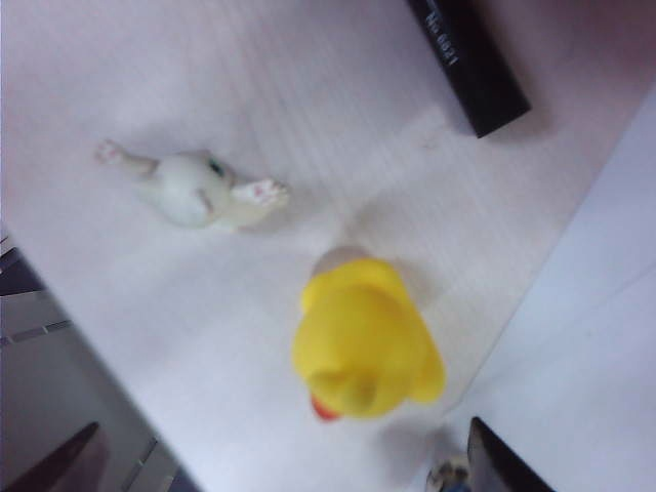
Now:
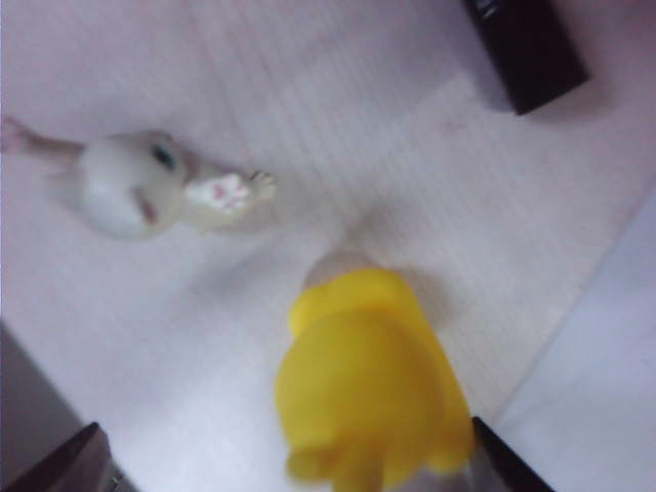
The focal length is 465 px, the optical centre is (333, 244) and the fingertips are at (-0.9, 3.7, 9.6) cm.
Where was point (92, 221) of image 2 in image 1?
[165, 214]
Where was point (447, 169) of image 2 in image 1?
[425, 181]
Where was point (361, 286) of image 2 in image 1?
[358, 270]
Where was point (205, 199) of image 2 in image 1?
[248, 196]
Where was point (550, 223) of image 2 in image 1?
[507, 224]
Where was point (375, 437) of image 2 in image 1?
[371, 369]
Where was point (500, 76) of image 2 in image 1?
[464, 108]
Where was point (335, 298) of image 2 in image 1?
[338, 282]
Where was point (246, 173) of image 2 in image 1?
[274, 180]
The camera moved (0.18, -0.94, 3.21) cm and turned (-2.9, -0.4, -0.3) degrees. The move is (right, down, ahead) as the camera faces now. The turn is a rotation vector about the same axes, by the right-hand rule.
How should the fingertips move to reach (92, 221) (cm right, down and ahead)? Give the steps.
Match in image 1: (165, 214)
Lens distortion: small
Corrected for the turn = (165, 214) rotated by (2.9, 0.4, 0.3) degrees = (168, 189)
Parallax in x = 168 - 92 = 76 px
Pixels from centre = 168 - 333 = -165 px
Depth = (focal length * move right - pixels from centre * move ahead) / parallax = (465 * 0.18 - (-165) * 3.21) / 76 = (83.7 - (-529.65)) / 76 = 613.35 / 76 = 8.1 cm
Right of the camera = (x - centre x) * depth / focal length = (92 - 333) * 8.1 / 465 = -4.2 cm
Down from the camera = (y - centre y) * depth / focal length = (221 - 244) * 8.1 / 465 = -0.4 cm
Offset = (right, down, depth) - fingertips = (-4.2, -0.4, 8.1) - (-0.9, 3.7, 9.6) = (-3.3, -4.1, -1.5) cm
Is that point where the fingertips would close? no
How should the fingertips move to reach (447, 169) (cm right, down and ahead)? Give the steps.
Match in image 1: (425, 181)
Lens distortion: small
Corrected for the turn = (425, 181) rotated by (2.9, 0.4, 0.3) degrees = (430, 157)
Parallax in x = 430 - 447 = -17 px
Pixels from centre = 430 - 333 = 97 px
Depth = (focal length * move right - pixels from centre * move ahead) / parallax = (465 * 0.18 - 97 * 3.21) / (-17) = (83.7 - 311.37) / (-17) = -227.67 / (-17) = 13.4 cm
Right of the camera = (x - centre x) * depth / focal length = (447 - 333) * 13.4 / 465 = 3.3 cm
Down from the camera = (y - centre y) * depth / focal length = (169 - 244) * 13.4 / 465 = -2.2 cm
Offset = (right, down, depth) - fingertips = (3.3, -2.2, 13.4) - (-0.9, 3.7, 9.6) = (4.2, -5.9, 3.8) cm
Is that point where the fingertips would close? no
